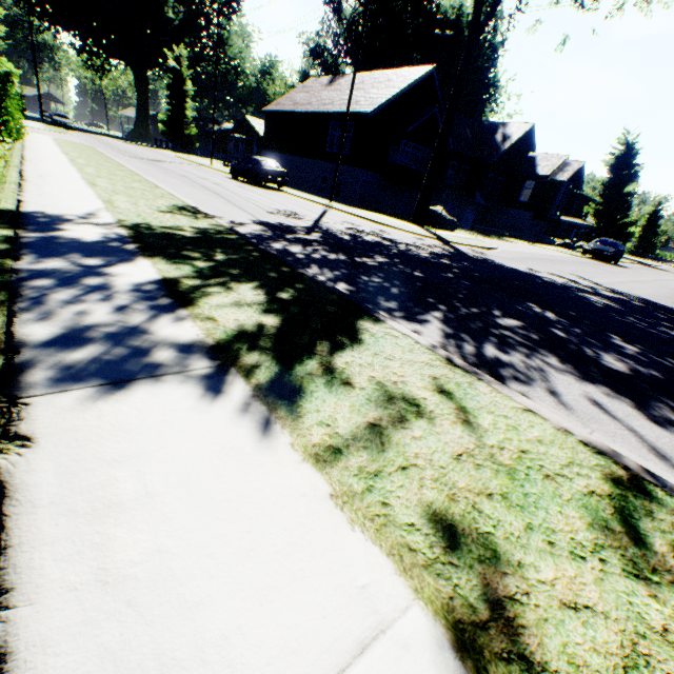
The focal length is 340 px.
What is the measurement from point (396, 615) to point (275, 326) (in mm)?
2340

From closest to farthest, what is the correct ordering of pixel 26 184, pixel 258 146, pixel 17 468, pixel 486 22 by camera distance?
pixel 17 468 < pixel 26 184 < pixel 486 22 < pixel 258 146

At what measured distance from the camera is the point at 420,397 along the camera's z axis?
254 cm

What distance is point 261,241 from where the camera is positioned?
6895 millimetres

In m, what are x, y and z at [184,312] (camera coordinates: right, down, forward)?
(-1.36, -0.22, 3.02)

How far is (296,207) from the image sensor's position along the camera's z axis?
14.3 meters

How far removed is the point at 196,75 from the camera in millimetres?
71312

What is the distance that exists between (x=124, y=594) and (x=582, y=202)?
6984 cm

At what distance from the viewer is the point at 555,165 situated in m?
33.2

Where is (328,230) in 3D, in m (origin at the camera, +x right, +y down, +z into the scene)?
(-0.27, -3.25, 10.23)

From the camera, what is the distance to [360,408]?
2.26m

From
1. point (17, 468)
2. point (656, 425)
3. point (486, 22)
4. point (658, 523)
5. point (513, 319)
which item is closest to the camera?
point (17, 468)

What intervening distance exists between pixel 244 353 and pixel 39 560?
5.29ft

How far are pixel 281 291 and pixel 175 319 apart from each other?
1.45 m

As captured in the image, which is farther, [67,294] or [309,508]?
[67,294]

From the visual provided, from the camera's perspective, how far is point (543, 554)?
5.07ft

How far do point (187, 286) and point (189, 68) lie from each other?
82.4m

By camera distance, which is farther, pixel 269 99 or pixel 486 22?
pixel 269 99

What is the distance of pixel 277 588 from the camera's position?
120 cm

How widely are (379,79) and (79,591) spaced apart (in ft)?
111

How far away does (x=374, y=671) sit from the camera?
105 centimetres

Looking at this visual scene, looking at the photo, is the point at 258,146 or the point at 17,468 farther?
the point at 258,146

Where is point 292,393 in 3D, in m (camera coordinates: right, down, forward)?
(-0.30, 0.38, 2.25)
